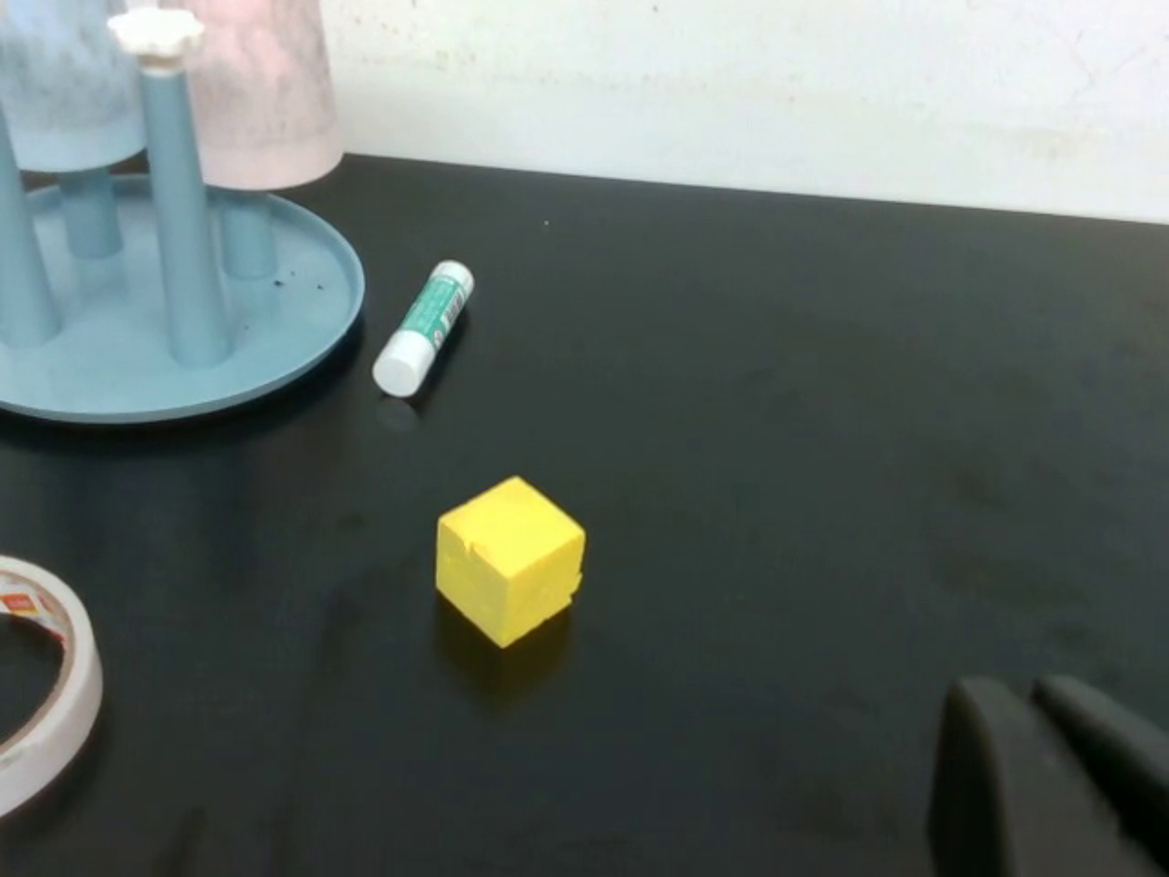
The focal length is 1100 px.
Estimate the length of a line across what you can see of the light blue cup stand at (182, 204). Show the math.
Physical size ~ 12.1 cm
Endpoints: (182, 73), (182, 417)
Size in pixels = 417 - 73 = 344 px
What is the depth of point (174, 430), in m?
0.411
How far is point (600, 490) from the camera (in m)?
0.415
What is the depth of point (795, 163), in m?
0.612
